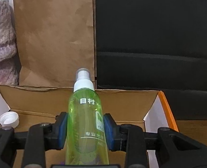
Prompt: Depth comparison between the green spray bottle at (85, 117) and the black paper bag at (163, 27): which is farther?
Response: The black paper bag

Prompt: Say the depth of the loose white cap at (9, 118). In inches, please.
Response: 12.1 in

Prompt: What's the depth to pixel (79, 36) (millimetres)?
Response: 348 mm

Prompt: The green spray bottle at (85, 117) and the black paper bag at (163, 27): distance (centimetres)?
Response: 22.0 cm

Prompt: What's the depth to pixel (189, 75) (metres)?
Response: 0.299 m

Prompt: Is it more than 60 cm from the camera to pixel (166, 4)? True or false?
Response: False

